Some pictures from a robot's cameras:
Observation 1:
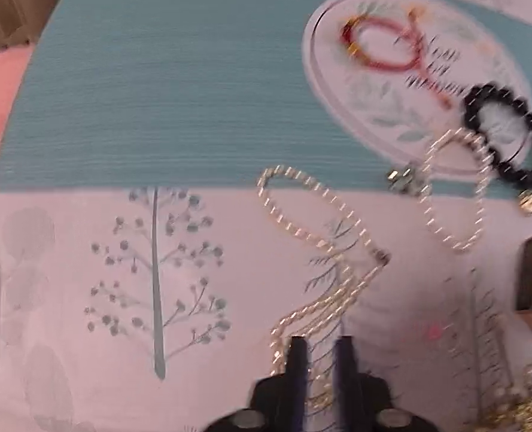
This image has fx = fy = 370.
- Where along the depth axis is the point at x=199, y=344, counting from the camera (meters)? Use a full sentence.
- The distance between the camera and the point at x=199, y=344 comes out to 0.186 metres.
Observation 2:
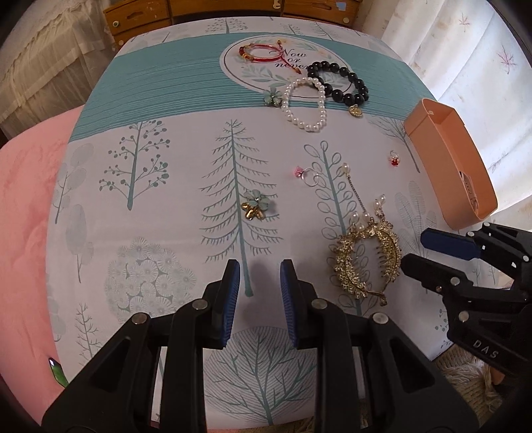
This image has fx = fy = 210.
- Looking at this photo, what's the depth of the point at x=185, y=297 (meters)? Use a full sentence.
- The camera is separated from the point at x=185, y=297 by 0.139 metres.
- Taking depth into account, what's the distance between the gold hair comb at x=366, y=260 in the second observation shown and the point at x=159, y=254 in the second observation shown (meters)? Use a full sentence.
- The segment joining the gold hair comb at x=366, y=260 in the second observation shown and the point at x=159, y=254 in the second observation shown has a length of 0.173 metres.
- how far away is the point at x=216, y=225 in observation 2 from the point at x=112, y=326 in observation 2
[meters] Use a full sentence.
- The distance from the point at x=112, y=326 in observation 2 to the point at x=216, y=225 in observation 2 is 0.137 metres.
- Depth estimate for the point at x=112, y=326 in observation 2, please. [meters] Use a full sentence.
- The range from the camera to the point at x=112, y=326 in observation 2 is 0.123 metres.
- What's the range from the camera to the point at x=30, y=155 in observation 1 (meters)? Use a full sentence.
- By my estimate, the point at x=30, y=155 in observation 1 is 0.219 metres from the camera.
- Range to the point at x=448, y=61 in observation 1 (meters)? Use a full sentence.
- Looking through the camera, the point at x=448, y=61 in observation 1 is about 0.267 metres away.
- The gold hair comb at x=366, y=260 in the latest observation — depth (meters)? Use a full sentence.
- The distance between the lens and the gold hair comb at x=366, y=260 in the latest observation is 0.156 metres.
